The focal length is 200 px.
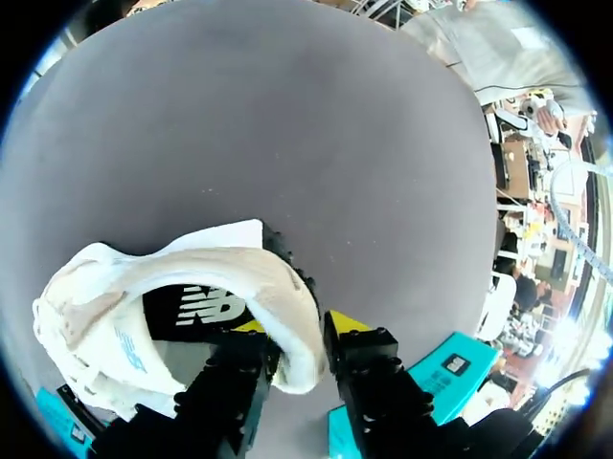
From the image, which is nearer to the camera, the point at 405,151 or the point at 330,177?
the point at 330,177

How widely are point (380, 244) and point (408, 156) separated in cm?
12.1

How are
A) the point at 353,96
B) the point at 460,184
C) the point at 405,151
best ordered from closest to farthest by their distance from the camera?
1. the point at 353,96
2. the point at 405,151
3. the point at 460,184

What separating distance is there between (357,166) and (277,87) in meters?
0.115

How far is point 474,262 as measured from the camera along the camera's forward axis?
0.342 meters

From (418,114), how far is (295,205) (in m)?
0.238

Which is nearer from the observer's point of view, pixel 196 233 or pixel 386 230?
pixel 196 233

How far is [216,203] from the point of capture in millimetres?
153

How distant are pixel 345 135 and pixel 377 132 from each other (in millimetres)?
48

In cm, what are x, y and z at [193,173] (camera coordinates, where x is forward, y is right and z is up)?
(14.3, -9.0, 5.0)

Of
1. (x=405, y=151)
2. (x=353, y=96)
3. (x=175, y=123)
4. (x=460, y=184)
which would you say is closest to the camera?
(x=175, y=123)

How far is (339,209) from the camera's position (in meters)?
0.194

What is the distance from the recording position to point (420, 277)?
0.257 meters

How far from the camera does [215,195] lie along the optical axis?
15.2cm

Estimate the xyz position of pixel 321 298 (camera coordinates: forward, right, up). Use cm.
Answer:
(19.7, 1.7, -6.5)

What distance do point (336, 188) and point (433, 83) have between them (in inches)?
12.78

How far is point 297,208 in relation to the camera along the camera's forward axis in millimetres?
178

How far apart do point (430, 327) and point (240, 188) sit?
0.380 meters

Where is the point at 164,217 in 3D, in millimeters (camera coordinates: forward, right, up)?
(137, -115, 14)

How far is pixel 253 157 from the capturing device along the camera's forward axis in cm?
15.9

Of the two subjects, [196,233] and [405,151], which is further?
[405,151]

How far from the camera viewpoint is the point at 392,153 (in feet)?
0.695

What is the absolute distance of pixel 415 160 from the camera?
228 mm
